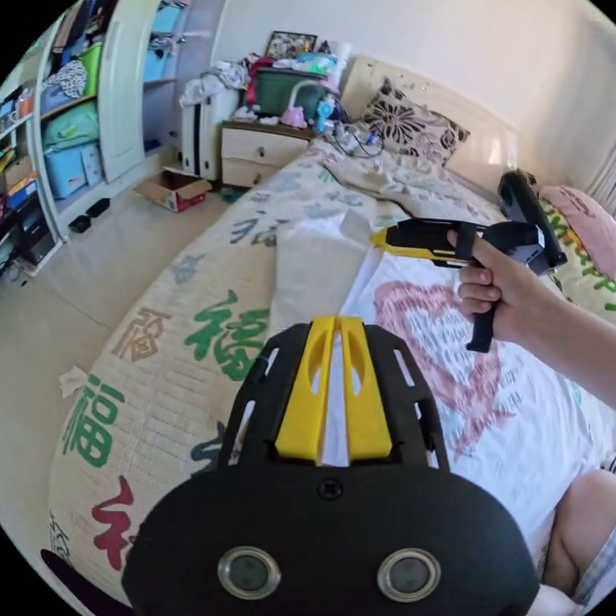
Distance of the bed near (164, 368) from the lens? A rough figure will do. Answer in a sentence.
The bed near (164, 368) has a depth from the camera of 21 centimeters.

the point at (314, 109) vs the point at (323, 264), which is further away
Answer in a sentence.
Of the point at (314, 109) and the point at (323, 264), the one farther from the camera is the point at (314, 109).

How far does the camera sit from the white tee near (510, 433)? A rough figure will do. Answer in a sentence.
Relative to the camera, the white tee near (510, 433) sits at a depth of 19 centimeters.

